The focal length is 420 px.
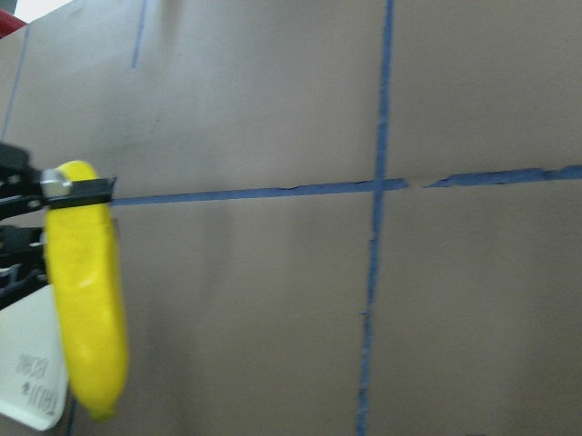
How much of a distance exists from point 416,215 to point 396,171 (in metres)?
0.04

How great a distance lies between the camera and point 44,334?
2.007ft

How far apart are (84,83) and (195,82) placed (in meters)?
0.28

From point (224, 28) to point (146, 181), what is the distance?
219mm

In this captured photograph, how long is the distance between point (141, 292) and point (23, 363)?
274 mm

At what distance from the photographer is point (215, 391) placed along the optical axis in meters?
0.43

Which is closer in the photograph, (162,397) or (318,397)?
(318,397)

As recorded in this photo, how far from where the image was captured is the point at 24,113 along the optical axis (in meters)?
0.80

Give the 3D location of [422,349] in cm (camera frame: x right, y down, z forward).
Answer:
(10.1, 10.3, 32.7)

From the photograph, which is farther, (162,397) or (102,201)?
(162,397)

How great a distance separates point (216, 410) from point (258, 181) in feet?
0.78

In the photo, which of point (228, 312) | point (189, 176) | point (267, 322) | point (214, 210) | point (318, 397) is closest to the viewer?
point (318, 397)

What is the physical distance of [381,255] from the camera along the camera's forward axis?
1.178 ft

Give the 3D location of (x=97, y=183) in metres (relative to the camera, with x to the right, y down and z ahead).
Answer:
(-0.112, -0.019, 0.242)

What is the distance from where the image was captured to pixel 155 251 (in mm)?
519

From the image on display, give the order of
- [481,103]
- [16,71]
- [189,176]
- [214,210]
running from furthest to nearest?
[16,71], [189,176], [214,210], [481,103]

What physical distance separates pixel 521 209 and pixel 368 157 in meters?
0.13

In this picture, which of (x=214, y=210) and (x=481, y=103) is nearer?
(x=481, y=103)

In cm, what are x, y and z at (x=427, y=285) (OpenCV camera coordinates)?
(10.8, 5.5, 33.4)

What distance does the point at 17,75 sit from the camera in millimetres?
852

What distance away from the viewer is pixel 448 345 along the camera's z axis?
0.32 metres

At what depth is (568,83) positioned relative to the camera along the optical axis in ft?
1.01

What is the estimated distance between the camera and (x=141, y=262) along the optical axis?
52.9cm
